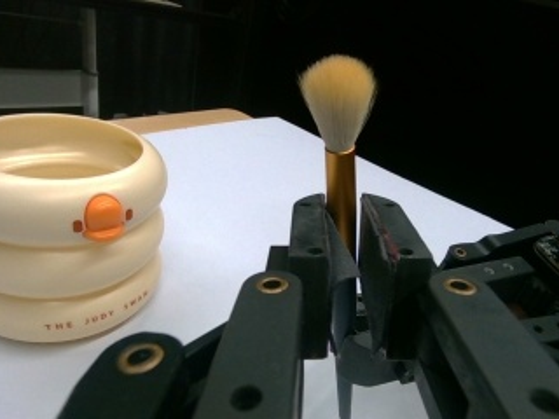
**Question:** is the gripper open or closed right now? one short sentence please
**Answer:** it's mostly closed, with its jaws around the handle of a brush.

**Question:** Please tell me the depth of the brush at (339, 131) as seen from the camera.
**Answer:** ~3.6 inches

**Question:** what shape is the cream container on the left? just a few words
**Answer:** round, like stacked puffy rings

**Question:** camera to point (345, 154) longer than camera to point (112, 393)? Write 1 for yes and 0 for no.
**Answer:** 1

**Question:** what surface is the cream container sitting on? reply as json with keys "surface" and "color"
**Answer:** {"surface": "flat tabletop", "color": "white"}

**Question:** Where along the depth axis is point (30, 254), counting from the camera?
**Answer:** ~7.1 inches

**Question:** How far from the camera would you say point (465, 299) is?
**Answer:** ~2.5 inches

